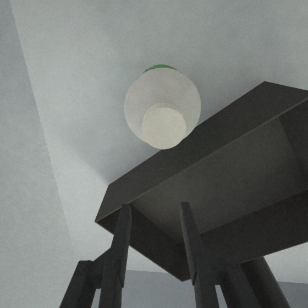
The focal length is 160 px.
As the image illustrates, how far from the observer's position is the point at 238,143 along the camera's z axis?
0.879 feet

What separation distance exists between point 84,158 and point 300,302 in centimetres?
91.4

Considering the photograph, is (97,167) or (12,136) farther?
(12,136)

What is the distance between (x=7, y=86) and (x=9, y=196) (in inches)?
44.54

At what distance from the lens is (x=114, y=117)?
0.25 metres

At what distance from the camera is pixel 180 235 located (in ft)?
1.30

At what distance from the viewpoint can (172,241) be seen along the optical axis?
400mm

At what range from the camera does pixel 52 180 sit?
59.98 inches

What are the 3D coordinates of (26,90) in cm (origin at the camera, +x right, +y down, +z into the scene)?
(-87.5, -43.7, 112.1)

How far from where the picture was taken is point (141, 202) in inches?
13.45

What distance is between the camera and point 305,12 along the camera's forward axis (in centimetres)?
18.6

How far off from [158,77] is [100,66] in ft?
0.43

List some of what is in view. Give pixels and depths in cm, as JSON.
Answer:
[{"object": "bottle", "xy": [162, 116], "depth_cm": 10.6}, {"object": "bin", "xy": [225, 187], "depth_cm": 31.7}]

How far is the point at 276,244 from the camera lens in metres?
0.29

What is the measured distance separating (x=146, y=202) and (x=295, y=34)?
0.34 metres

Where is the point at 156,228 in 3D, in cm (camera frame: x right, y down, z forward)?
(0.7, 17.0, 37.5)

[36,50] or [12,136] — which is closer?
[36,50]
